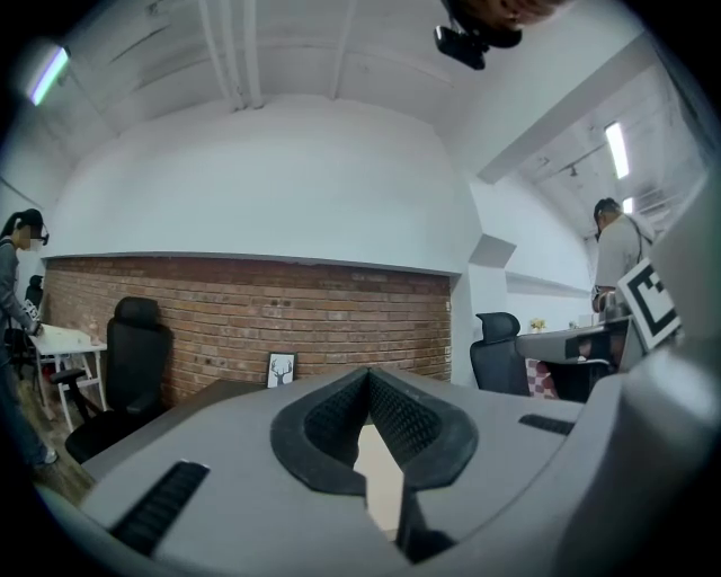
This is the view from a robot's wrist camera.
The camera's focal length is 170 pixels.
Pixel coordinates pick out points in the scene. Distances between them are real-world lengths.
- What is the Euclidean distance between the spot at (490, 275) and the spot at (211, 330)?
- Somewhere around 175.4 cm.
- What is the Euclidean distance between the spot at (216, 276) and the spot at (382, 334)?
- Somewhere around 101.4 cm.
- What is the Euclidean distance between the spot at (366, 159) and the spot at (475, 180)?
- Somewhere around 77.8 cm.
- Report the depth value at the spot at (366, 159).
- It's 98.6 cm away.
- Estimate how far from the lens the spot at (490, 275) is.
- Close to 100.1 cm.
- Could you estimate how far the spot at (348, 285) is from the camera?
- I'd say 96.2 cm.
